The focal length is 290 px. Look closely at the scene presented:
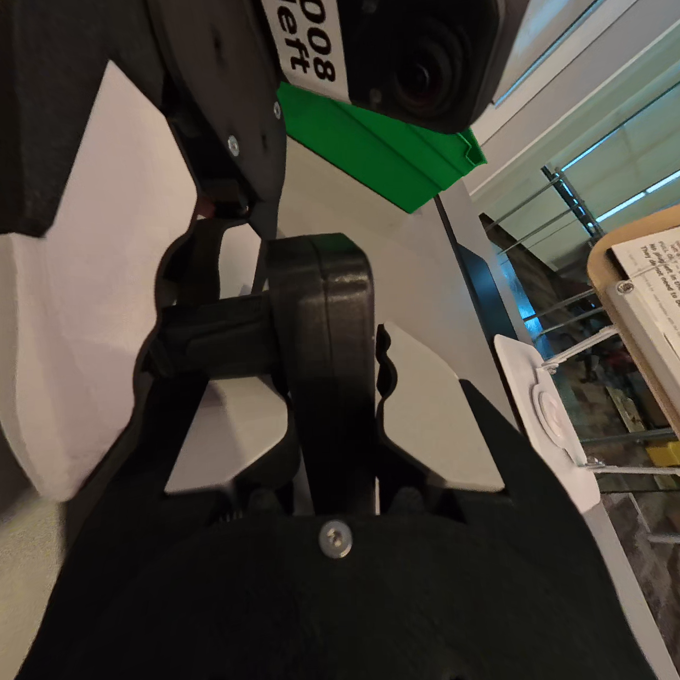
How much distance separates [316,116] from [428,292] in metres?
0.21

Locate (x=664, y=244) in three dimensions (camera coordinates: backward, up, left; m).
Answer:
(-0.282, 0.094, -0.320)

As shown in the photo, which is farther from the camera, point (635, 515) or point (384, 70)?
point (635, 515)

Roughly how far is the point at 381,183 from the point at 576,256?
578.4 cm

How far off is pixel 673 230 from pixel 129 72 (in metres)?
0.44

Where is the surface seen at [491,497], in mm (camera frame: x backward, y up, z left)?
(-61, -34, -32)

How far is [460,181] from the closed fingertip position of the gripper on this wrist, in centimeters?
67.5

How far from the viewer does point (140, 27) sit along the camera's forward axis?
0.06 m

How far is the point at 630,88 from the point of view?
2.34 meters

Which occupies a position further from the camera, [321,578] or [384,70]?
[384,70]

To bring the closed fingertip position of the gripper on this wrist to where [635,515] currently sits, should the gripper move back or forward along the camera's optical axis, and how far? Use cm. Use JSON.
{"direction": "forward", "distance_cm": 247.3}

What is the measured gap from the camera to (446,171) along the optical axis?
331mm

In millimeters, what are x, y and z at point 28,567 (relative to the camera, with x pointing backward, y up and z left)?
(-91, -73, 100)

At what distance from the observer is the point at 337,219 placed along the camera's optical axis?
0.922 ft

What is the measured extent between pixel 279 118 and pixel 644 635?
58.5 centimetres

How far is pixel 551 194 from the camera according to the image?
11.396ft

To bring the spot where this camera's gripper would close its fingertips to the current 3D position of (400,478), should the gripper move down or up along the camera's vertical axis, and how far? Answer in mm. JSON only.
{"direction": "down", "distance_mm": 41}

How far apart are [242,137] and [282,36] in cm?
4.0

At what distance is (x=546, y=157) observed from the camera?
9.049ft

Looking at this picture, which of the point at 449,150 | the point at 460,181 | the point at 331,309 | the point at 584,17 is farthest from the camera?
the point at 584,17

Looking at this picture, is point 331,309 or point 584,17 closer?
point 331,309

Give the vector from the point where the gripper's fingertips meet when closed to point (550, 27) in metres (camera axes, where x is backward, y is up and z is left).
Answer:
(-2.078, 2.429, -1.645)

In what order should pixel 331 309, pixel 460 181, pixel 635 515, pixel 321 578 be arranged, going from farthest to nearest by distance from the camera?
pixel 635 515, pixel 460 181, pixel 331 309, pixel 321 578

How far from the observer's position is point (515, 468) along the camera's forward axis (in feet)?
0.22

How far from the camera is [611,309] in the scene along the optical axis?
29.5 cm

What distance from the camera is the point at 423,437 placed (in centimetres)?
7.3

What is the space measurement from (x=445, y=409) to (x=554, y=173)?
443.4 centimetres
